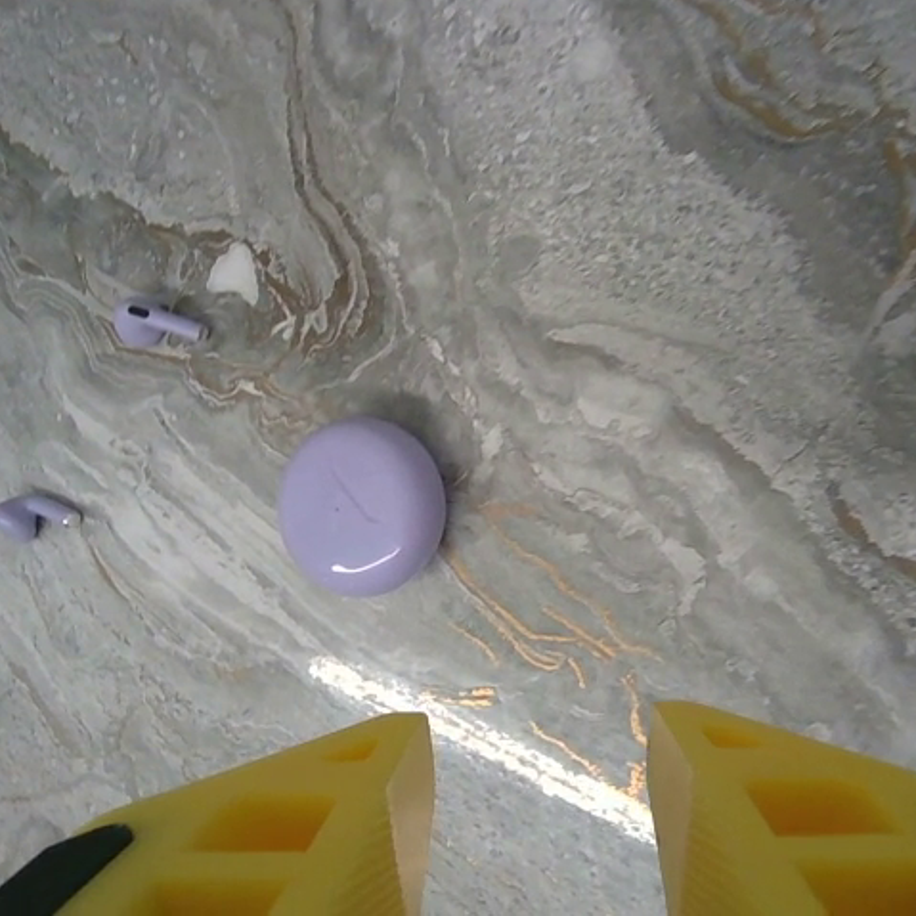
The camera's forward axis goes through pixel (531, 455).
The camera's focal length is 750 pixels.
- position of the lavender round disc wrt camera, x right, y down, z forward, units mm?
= (-44, 13, 196)
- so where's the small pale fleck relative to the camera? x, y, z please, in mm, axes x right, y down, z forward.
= (-95, -57, 238)
